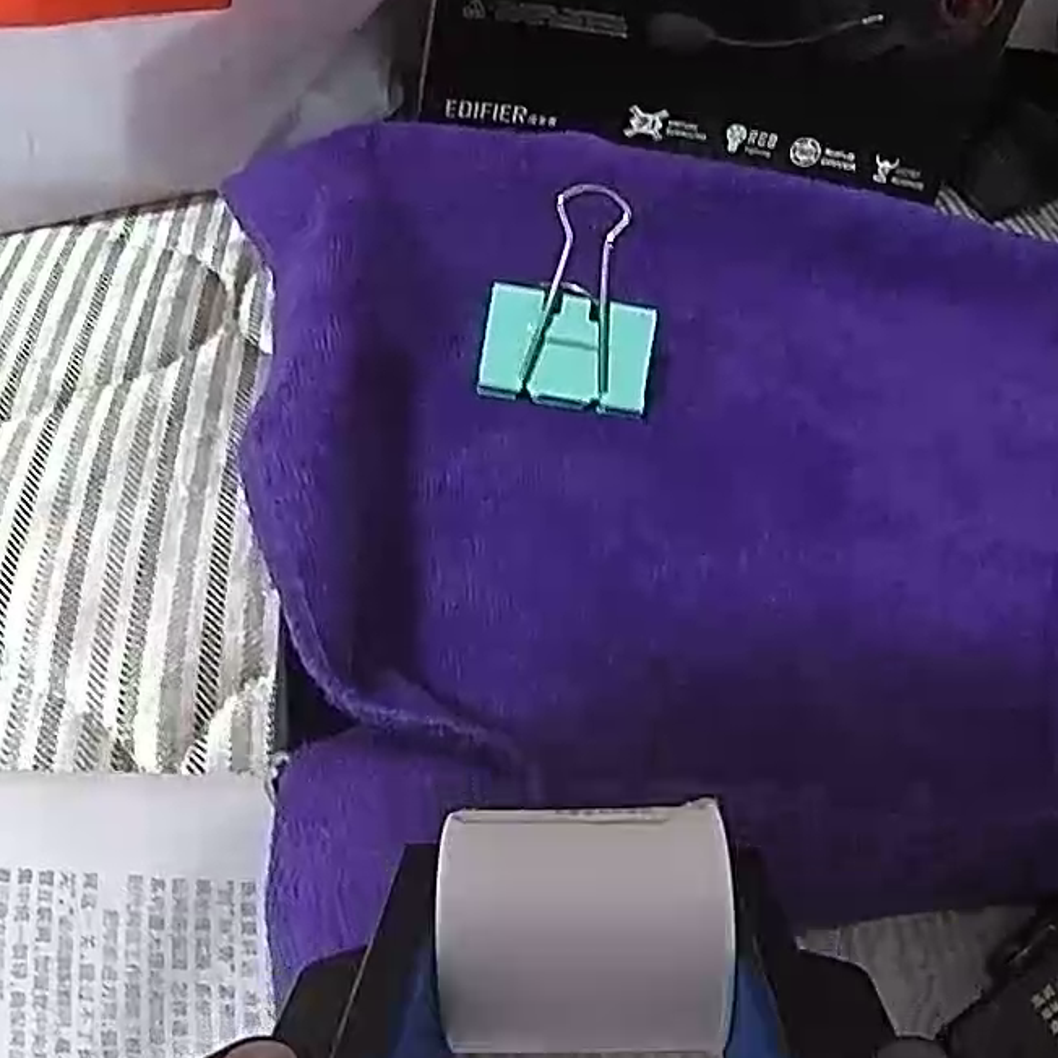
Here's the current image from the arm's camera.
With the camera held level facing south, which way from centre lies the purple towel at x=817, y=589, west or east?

west

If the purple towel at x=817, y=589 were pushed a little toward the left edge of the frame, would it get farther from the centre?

no

